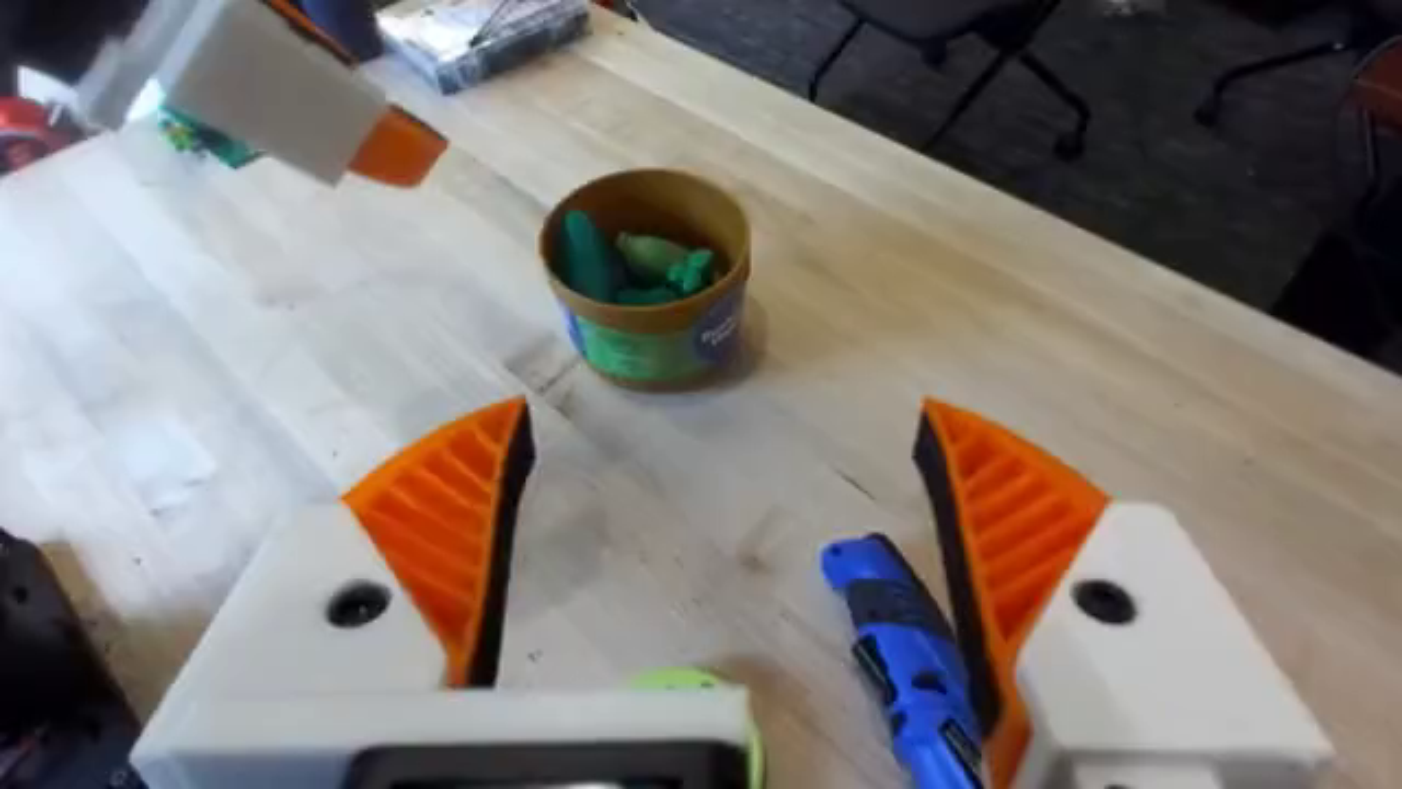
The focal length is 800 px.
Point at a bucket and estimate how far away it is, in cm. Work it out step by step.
Location: (660, 347)
Edge pixels: (644, 169), (644, 389)
Span in the image = 389 - 169 = 220 px
Physical span ≈ 15.3 cm
Distance = focal length × physical span / span in the image = 800 × 15.3 / 220 = 55.6 cm
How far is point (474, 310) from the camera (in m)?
0.618
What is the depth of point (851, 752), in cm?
41.2
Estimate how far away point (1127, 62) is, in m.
2.259
